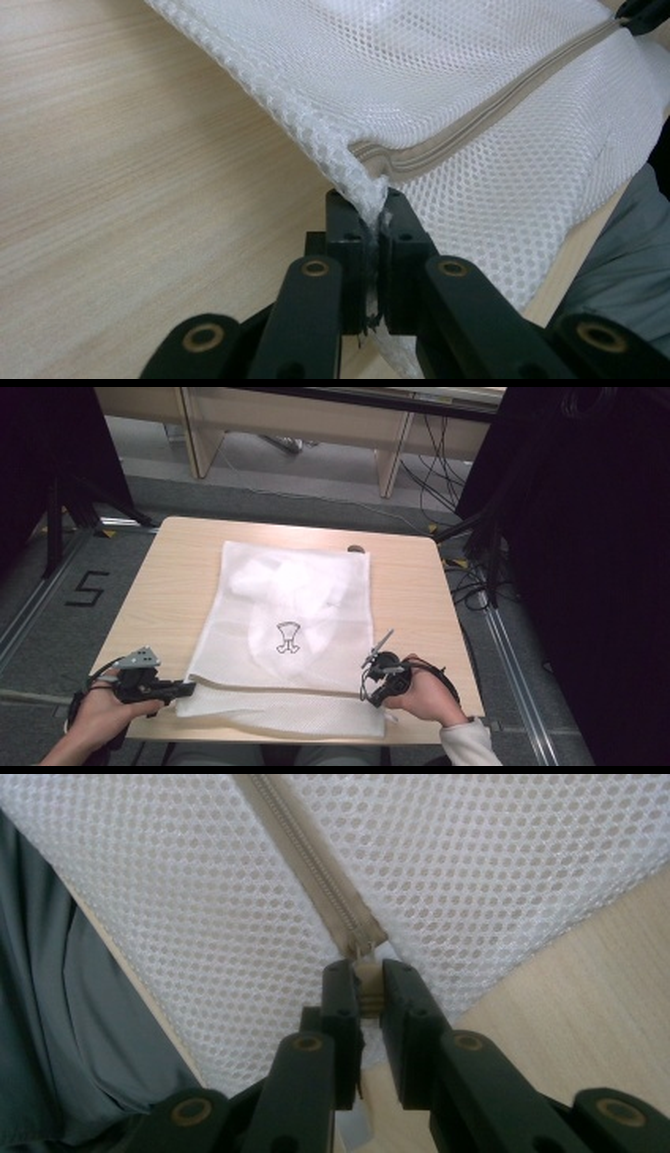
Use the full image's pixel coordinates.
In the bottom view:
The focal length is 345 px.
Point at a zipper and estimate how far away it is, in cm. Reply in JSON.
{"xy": [317, 876], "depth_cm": 12.1}
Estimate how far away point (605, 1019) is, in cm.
12.8
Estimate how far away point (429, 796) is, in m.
0.12
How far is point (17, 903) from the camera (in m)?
0.20
